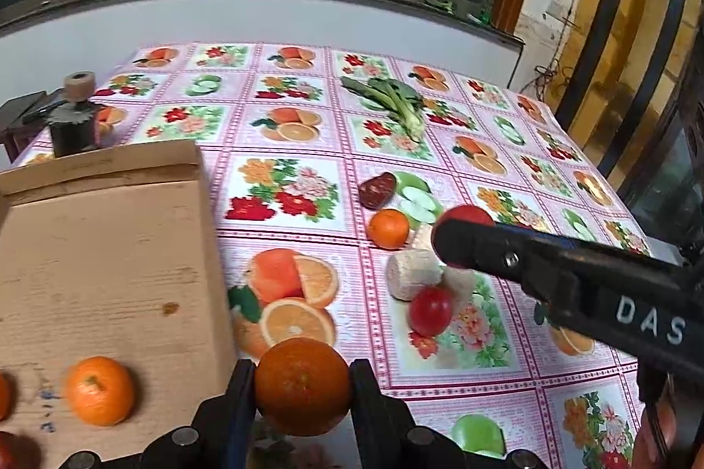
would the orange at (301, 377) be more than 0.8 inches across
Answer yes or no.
Yes

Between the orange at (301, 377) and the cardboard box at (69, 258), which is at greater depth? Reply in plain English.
Of the pair the orange at (301, 377) and the cardboard box at (69, 258), the one farther out is the cardboard box.

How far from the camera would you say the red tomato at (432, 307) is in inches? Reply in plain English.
The camera depth at the red tomato at (432, 307) is 8.1 inches.

